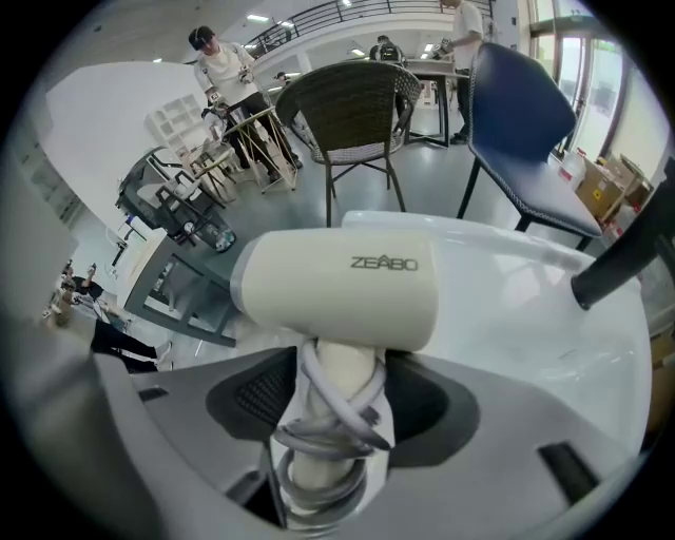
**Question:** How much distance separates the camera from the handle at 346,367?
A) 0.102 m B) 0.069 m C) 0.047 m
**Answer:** B

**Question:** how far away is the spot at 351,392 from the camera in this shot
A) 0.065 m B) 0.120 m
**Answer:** A

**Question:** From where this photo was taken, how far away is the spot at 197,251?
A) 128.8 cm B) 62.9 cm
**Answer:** A

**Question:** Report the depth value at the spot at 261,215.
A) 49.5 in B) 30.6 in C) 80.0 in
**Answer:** A

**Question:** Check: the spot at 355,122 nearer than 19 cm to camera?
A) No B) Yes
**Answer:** A

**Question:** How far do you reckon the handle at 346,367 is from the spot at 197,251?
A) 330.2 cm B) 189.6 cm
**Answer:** B

